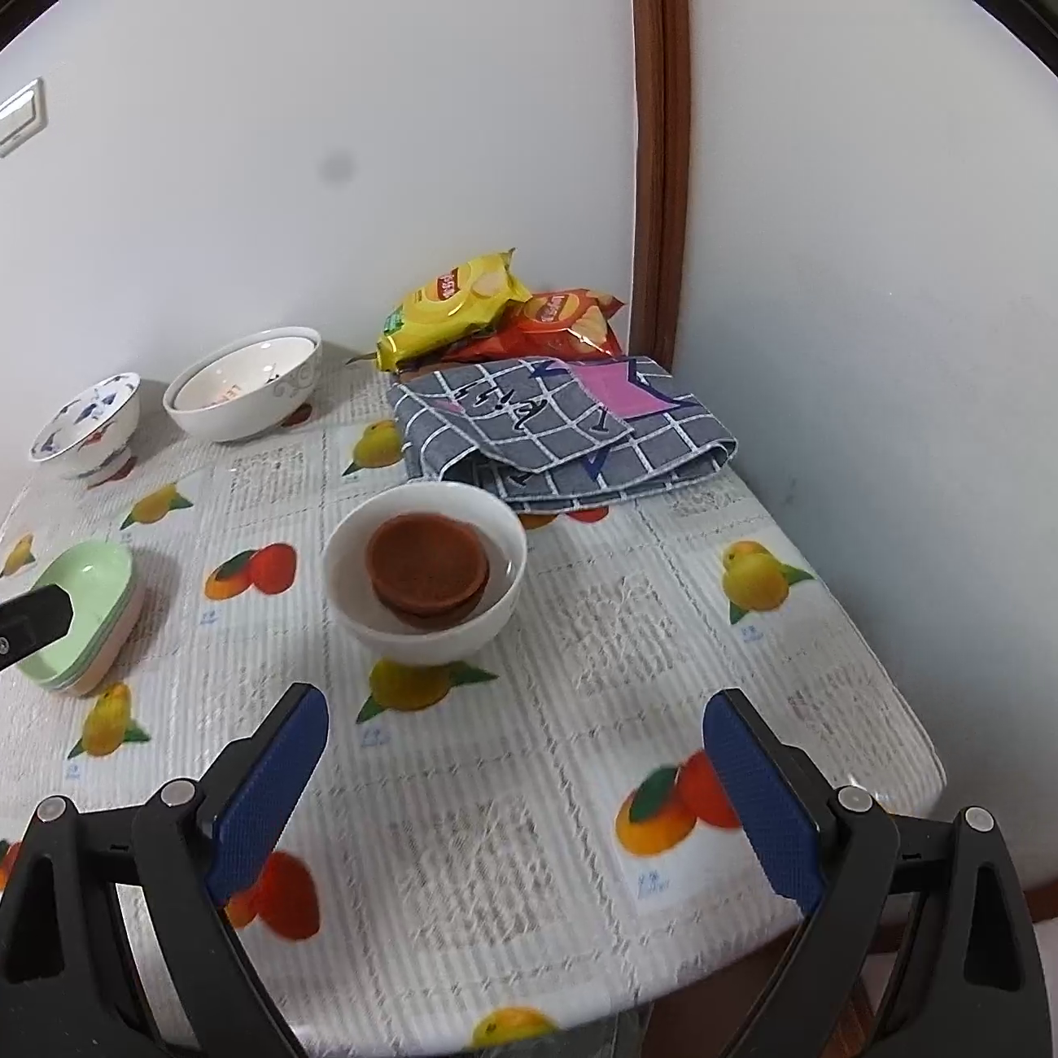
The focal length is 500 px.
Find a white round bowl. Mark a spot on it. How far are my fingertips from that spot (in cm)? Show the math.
Where the fingertips would meet: pixel (519, 693), depth: about 12.9 cm
White round bowl: pixel (425, 646), depth: about 25.1 cm
Ahead = object depth - fingertip depth = 25.1 - 12.9 = 12.2 cm
Right of the fingertips: about -4.7 cm
Down from the fingertips: about 1.0 cm
Distance = sqrt(ahead^2 + right^2 + down^2) = sqrt(12.2^2 + (-4.7)^2 + 1.0^2) = 13.1 cm
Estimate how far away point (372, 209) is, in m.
0.482
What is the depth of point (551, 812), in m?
0.238
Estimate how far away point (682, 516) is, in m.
0.380
